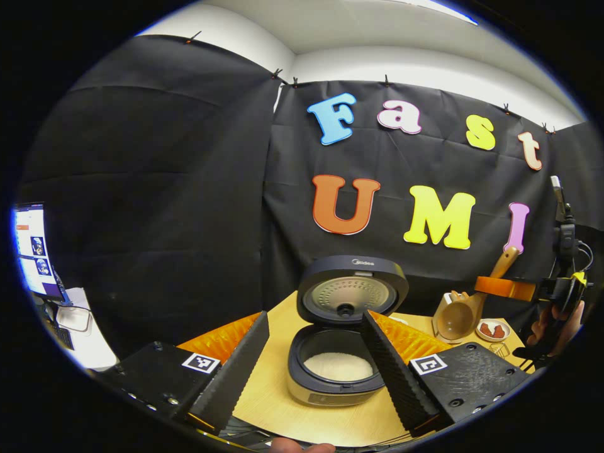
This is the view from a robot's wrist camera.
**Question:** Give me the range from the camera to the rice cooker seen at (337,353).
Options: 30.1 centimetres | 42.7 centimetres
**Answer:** 42.7 centimetres

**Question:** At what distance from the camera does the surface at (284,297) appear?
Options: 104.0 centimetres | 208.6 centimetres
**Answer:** 104.0 centimetres

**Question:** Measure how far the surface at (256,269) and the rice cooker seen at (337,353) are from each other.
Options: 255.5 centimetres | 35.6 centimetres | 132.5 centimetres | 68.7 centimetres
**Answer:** 68.7 centimetres

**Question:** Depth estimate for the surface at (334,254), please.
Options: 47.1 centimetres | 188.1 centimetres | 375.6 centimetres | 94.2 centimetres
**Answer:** 94.2 centimetres

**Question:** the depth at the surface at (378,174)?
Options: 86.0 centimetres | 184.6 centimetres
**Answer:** 86.0 centimetres

